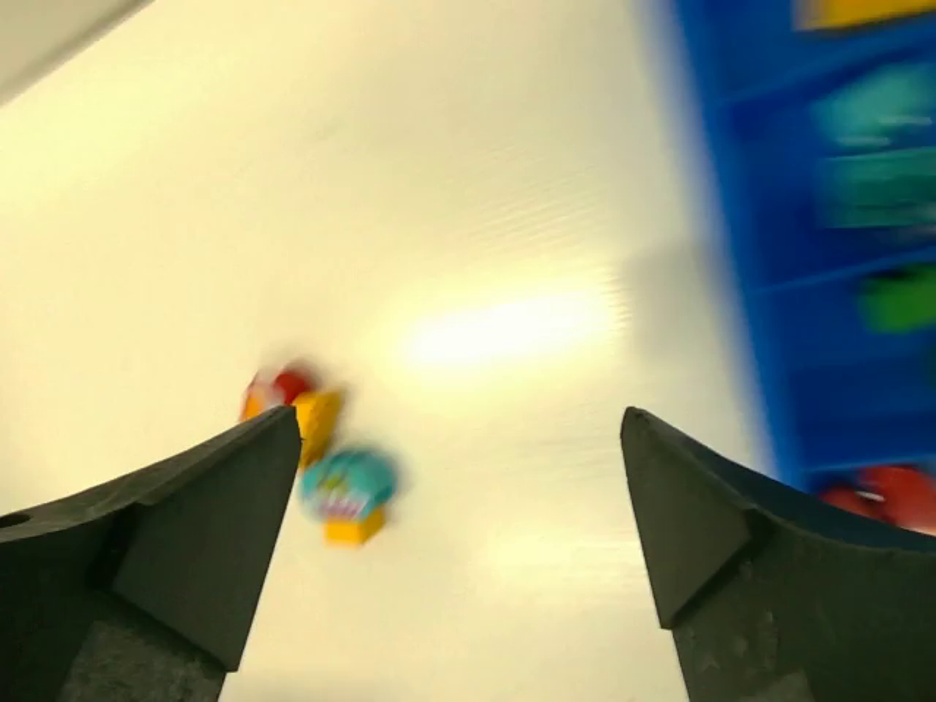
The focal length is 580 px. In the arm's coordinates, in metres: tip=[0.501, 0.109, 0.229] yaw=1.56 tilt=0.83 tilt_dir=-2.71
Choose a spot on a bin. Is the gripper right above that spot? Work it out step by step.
Bin: at (730, 221)
Where the gripper would land: (621, 334)
Offset right in the picture ~ 0.057 m
Offset up in the picture ~ 0.060 m
Picture right, in the arm's axes = (cos(yaw), sin(yaw)) = (cos(1.56), sin(1.56)) = (0.011, 1.000)
Picture up, in the arm's axes = (-sin(yaw), cos(yaw)) = (-1.000, 0.011)
Move = offset right * picture right + offset up * picture up = 0.057 * (0.011, 1.000) + 0.060 * (-1.000, 0.011) = (-0.059, 0.058) m
Target = tip + move = (0.501, 0.109) + (-0.059, 0.058) = (0.442, 0.167) m
Distance to move = sqrt((-0.059)**2 + 0.058**2) = 0.083 m
Lined up (within 0.02 m)? 0.083 >= 0.02, so no
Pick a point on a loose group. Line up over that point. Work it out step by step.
Loose group: at (348, 484)
Where the gripper would land: (621, 334)
Offset right in the picture ~ -0.180 m
Offset up in the picture ~ -0.113 m
Picture right, in the arm's axes = (cos(yaw), sin(yaw)) = (cos(1.56), sin(1.56)) = (0.011, 1.000)
Picture up, in the arm's axes = (-sin(yaw), cos(yaw)) = (-1.000, 0.011)
Move = offset right * picture right + offset up * picture up = -0.180 * (0.011, 1.000) + (-0.113) * (-1.000, 0.011) = (0.111, -0.181) m
Target = tip + move = (0.501, 0.109) + (0.111, -0.181) = (0.612, -0.072) m
Distance to move = sqrt(0.111**2 + (-0.181)**2) = 0.212 m
Already lined up (within 0.02 m)? 0.212 >= 0.02, so no
